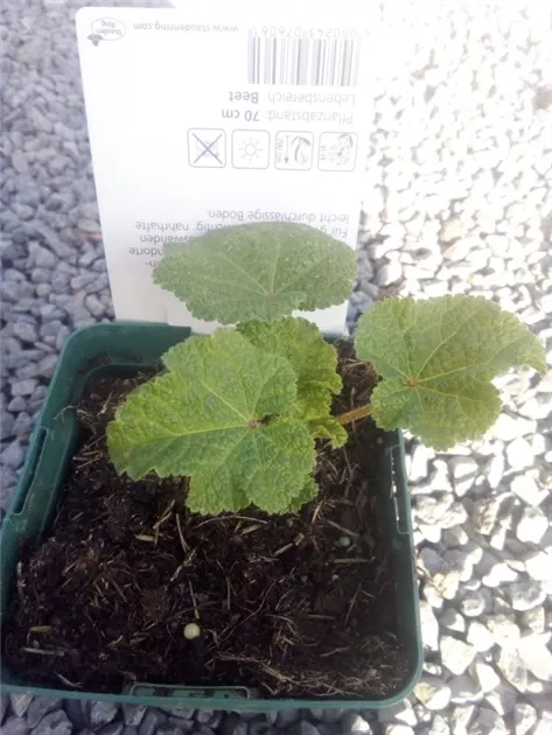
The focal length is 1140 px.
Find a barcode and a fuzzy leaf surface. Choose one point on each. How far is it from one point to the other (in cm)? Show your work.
Barcode: at (302, 61), depth ~ 30.1 cm
Fuzzy leaf surface: at (217, 426), depth ~ 29.3 cm
Difference in the image plane ~ 9.9 cm
Depth difference = 30.1 - 29.3 = 0.8 cm
Total distance = sqrt(difference in the image plane**2 + depth difference**2) = sqrt(9.9**2 + 0.8**2) = 9.9 cm
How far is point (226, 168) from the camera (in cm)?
32.4
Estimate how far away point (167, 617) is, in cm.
31.2
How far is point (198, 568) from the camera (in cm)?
32.1
